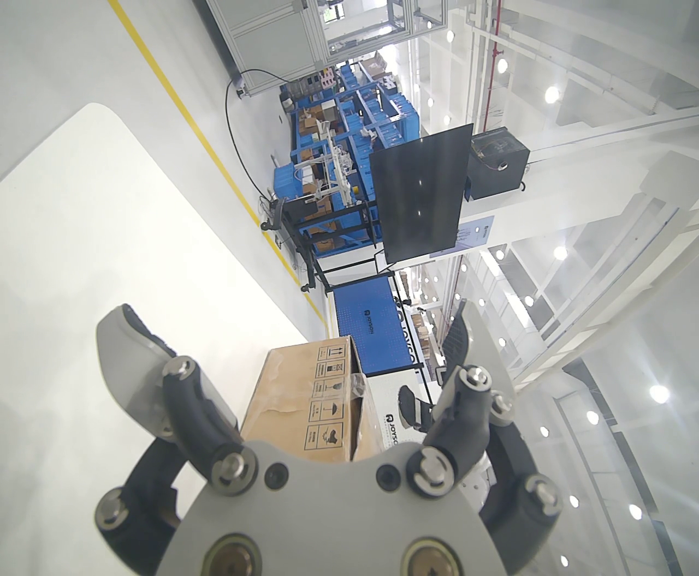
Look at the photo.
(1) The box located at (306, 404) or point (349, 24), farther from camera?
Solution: point (349, 24)
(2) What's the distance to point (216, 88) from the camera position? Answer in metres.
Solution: around 1.95 metres
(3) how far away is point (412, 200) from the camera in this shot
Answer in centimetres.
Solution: around 246 centimetres
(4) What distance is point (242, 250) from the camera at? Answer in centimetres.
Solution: around 182 centimetres
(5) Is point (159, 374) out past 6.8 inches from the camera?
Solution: no
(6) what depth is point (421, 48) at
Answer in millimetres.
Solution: around 4896 millimetres
